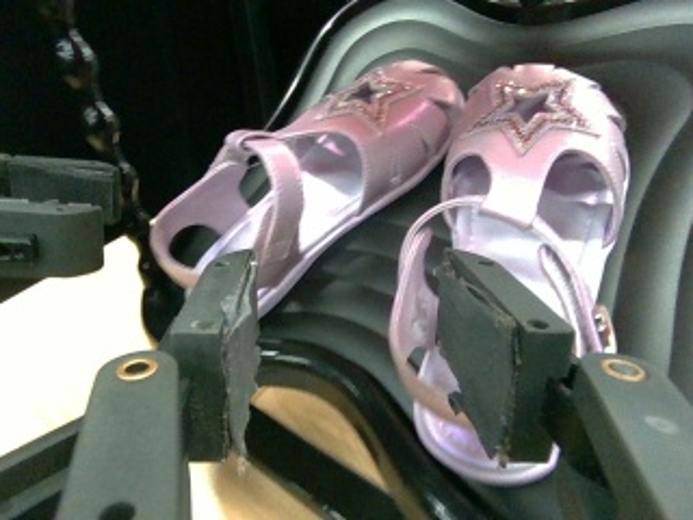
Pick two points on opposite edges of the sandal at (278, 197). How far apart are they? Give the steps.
True span ≈ 16.9 cm
Edges: (178, 283), (431, 67)
Span in the image = √((431 - 178)² + (283 - 67)²) = 333 px
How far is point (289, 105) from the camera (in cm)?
32.1
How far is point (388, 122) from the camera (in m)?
0.221
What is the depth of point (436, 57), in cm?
28.8
